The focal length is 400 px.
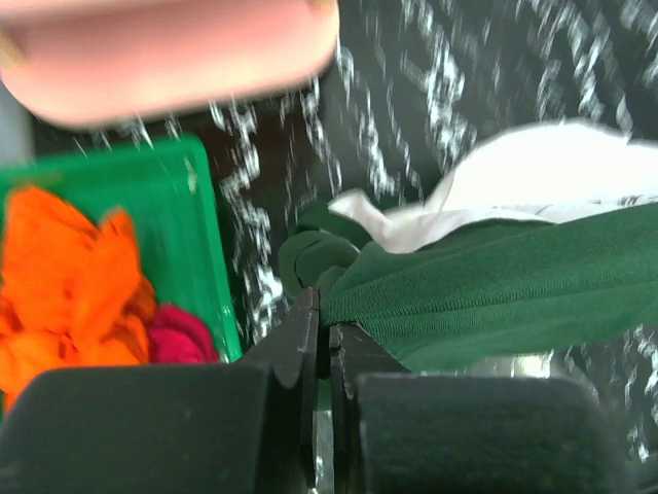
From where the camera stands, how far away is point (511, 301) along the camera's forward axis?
0.13m

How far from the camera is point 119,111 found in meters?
0.45

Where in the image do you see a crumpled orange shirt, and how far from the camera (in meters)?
(72, 279), 0.391 meters

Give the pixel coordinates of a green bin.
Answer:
[196, 227]

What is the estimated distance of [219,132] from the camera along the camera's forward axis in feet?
1.59

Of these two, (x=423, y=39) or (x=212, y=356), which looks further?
(x=423, y=39)

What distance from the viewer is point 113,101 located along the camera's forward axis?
45.0cm

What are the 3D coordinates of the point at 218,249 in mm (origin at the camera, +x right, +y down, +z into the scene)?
(-111, -1, 397)

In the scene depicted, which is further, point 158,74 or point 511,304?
point 158,74

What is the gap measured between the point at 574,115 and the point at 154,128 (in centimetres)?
54.5

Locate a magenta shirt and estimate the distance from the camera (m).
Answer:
(183, 333), 0.409 m

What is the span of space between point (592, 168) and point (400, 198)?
24.5 cm

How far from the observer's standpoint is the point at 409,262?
0.13 meters

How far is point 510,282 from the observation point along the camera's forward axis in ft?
0.41

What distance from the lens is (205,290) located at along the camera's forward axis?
44.4 cm

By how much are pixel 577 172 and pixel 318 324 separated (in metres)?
0.51

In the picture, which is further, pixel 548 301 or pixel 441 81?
pixel 441 81

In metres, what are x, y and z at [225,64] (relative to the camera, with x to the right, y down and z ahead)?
(-0.124, -0.221, 0.472)

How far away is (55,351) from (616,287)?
0.41 m

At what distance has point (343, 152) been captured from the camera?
1.623 feet
